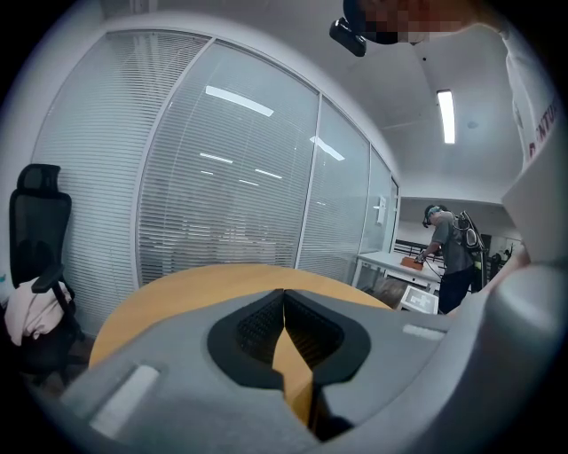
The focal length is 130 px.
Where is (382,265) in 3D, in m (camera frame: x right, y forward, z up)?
(1.159, 1.350, -0.489)

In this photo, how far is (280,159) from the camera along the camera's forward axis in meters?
0.908

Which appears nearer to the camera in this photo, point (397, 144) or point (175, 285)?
point (175, 285)

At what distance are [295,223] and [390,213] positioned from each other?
2.746 m

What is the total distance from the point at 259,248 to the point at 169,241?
1.833 ft

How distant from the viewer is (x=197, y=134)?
1.979 feet

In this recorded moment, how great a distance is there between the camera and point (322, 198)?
1.178 metres

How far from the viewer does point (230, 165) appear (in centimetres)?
73.8

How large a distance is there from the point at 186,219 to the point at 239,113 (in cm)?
74.2

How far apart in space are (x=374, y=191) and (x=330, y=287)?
1.871 m

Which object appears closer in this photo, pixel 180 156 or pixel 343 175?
pixel 180 156

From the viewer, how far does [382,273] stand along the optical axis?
267.5 centimetres

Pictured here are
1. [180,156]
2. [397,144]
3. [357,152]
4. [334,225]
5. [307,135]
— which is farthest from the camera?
[397,144]

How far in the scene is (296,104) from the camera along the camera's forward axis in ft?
3.009

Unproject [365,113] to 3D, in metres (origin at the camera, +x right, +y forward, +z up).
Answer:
(1.314, 1.603, 1.823)

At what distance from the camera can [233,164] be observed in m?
0.749

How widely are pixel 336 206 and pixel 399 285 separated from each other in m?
2.890

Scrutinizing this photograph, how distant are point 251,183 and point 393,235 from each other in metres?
3.715

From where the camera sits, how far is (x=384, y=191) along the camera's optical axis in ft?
6.974

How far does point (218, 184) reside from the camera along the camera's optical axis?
0.720 meters

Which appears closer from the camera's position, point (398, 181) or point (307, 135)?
point (307, 135)

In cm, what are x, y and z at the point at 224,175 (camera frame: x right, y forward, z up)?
(-35.7, 72.8, 29.4)

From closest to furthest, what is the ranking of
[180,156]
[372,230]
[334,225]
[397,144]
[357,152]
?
[180,156], [334,225], [357,152], [372,230], [397,144]
